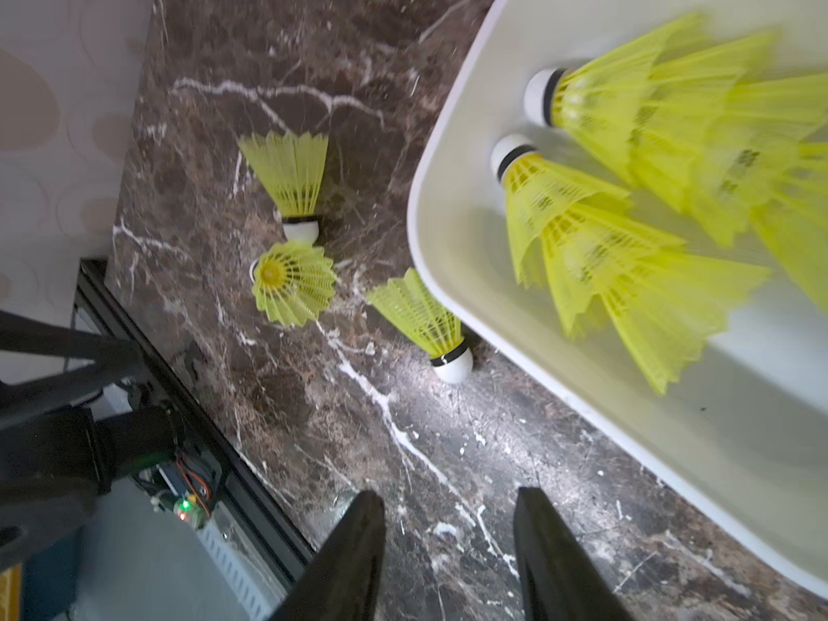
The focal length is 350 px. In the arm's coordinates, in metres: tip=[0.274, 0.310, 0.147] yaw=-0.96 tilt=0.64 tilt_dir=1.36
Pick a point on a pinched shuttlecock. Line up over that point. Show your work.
Pinched shuttlecock: at (404, 300)
Where the gripper would land: (550, 393)
Offset right in the picture ~ -0.072 m
Offset up in the picture ~ 0.053 m
Picture right, in the arm's axes = (cos(yaw), sin(yaw)) = (cos(-0.96), sin(-0.96)) = (0.574, -0.819)
Picture up, in the arm's axes = (-sin(yaw), cos(yaw)) = (0.819, 0.574)
Move = offset right * picture right + offset up * picture up = -0.072 * (0.574, -0.819) + 0.053 * (0.819, 0.574) = (0.002, 0.089) m
Target = tip + move = (0.274, 0.310) + (0.002, 0.089) = (0.276, 0.399) m
Length of the move = sqrt(0.002**2 + 0.089**2) = 0.089 m
Lined up to begin with (within 0.02 m)? 0.089 >= 0.02, so no
